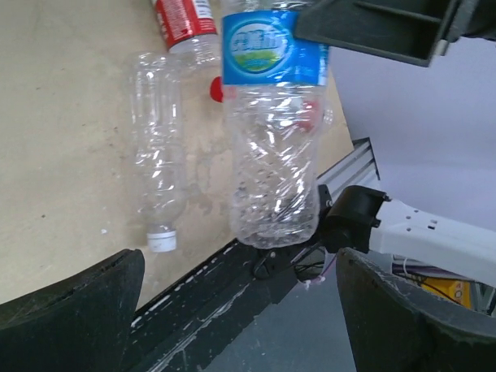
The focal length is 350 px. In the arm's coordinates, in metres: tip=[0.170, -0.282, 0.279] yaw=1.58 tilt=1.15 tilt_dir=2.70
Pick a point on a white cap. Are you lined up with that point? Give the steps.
White cap: pixel (161, 240)
Spot straight below the gripper: (55, 246)
Offset right in the picture ≈ 0.090 m
Offset up in the picture ≈ 0.006 m
Picture right, in the arm's axes = (cos(yaw), sin(yaw)) = (cos(1.58), sin(1.58)) = (-0.009, 1.000)
Picture up, in the arm's axes = (-sin(yaw), cos(yaw)) = (-1.000, -0.009)
Move = offset right × picture right + offset up × picture up = 0.090 × (-0.009, 1.000) + 0.006 × (-1.000, -0.009) = (-0.007, 0.090) m
Goal = tip + move = (0.170, -0.282) + (-0.007, 0.090) = (0.163, -0.192) m
Distance to move = √((-0.007)² + 0.090²) = 0.090 m
Lined up (within 0.02 m)? 0.090 ≥ 0.02, so no
